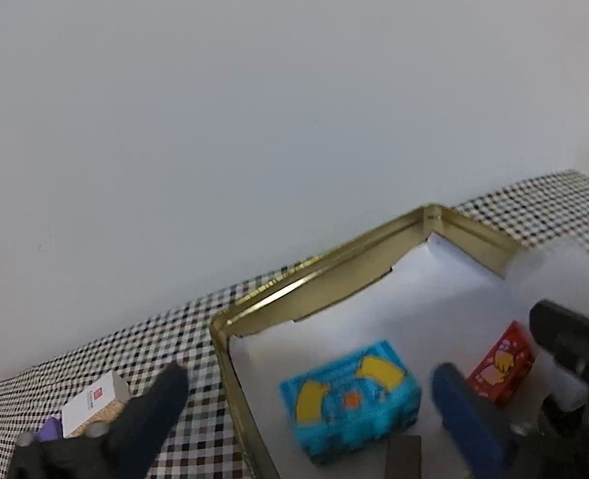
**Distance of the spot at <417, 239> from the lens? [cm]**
~22.4 centimetres

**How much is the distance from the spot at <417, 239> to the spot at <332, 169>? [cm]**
~9.8 centimetres

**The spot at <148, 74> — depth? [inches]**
~7.6 inches

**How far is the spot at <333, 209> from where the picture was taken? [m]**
~0.281 metres

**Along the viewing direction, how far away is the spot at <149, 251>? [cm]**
~27.1 centimetres

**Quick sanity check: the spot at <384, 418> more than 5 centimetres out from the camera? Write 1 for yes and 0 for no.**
1

